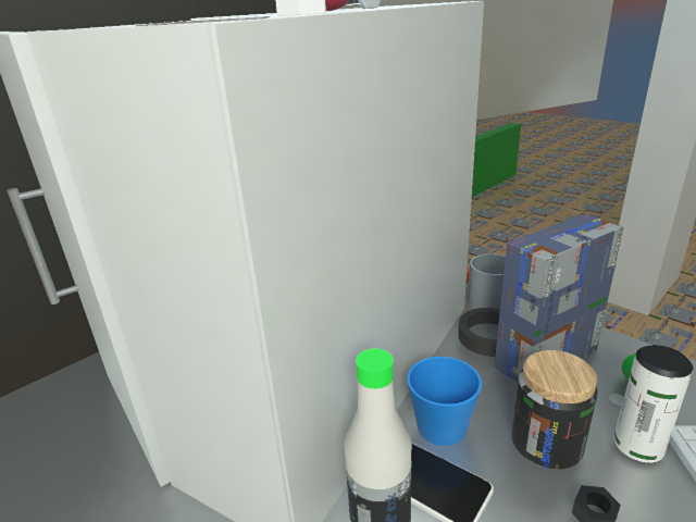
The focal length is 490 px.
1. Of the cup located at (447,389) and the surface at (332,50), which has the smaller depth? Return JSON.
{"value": "surface at (332,50)"}
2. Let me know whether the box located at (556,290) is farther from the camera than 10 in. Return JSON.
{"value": true}
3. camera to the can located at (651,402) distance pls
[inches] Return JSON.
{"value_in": 20.8}
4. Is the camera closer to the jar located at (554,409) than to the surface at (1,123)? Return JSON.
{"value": true}
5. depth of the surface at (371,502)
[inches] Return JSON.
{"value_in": 17.2}
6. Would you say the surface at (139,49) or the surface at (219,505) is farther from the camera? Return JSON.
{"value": "surface at (219,505)"}
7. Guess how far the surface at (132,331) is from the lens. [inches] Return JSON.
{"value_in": 18.4}
